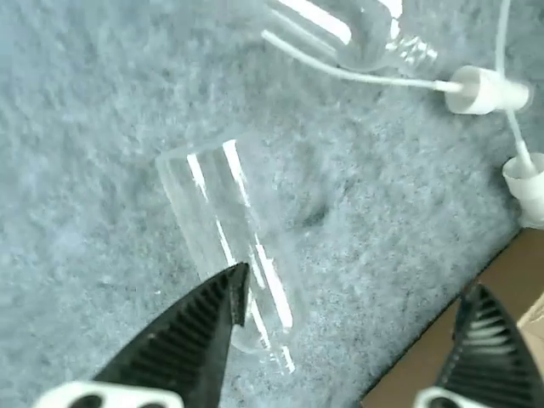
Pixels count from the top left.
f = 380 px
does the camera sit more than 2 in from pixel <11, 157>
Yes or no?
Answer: yes
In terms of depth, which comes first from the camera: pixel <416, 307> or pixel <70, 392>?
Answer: It looks like pixel <70, 392> is nearer.
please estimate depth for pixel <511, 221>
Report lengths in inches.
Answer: 9.5 in, roughly.
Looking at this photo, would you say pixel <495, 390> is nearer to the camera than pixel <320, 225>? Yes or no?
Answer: yes
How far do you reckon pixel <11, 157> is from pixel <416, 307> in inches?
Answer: Around 8.6 in.
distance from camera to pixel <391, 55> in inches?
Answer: 7.5 in or so.
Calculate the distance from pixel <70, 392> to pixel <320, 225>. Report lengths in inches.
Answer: roughly 5.7 in
